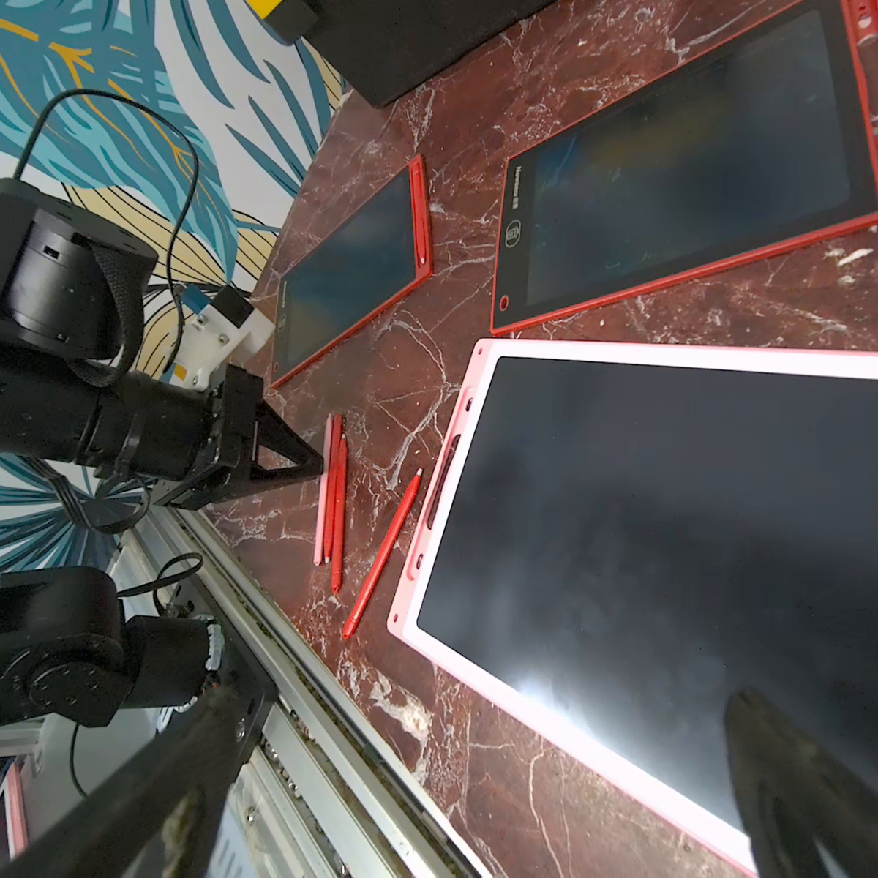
<question>In this image, is the red stylus @ (408, 501) less than 60cm from the tips of the fingers?</question>
<answer>yes</answer>
<question>State the gripper-frame displacement from the fingertips to the red tablet @ (759, 154). Roughly is fine.</question>
<answer>To get to the red tablet @ (759, 154): 14cm right, 9cm up and 23cm forward.</answer>
<question>Horizontally speaking, is the pink tablet @ (842, 532) right of the tool tip?</question>
<answer>yes</answer>
<question>Estimate the camera's range to the pink tablet @ (842, 532). Roughly is fine.</question>
<answer>I'd say 19cm.</answer>
